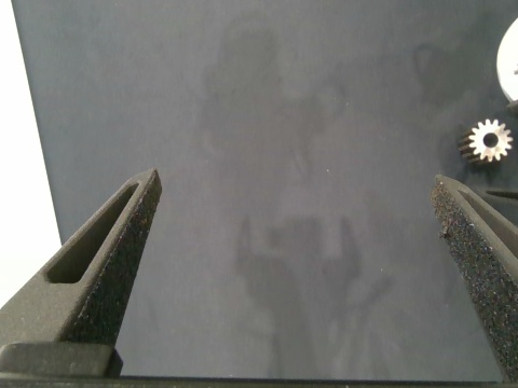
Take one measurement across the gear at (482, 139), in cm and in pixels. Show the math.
Real span ≈ 4.1 cm
Edge pixels: (473, 128), (500, 160)
Span in the image = √((500 - 473)² + (160 - 128)²) = 42 px
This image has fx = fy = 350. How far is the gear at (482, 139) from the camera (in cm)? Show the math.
Depth = focal length × real span / span in the image = 350 × 4.1 / 42 = 34.2 cm
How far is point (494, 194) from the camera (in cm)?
35.0
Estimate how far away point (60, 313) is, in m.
0.069
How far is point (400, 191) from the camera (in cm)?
37.9
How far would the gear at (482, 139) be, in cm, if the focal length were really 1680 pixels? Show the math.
Depth = focal length × real span / span in the image = 1680 × 4.1 / 42 = 164.0 cm
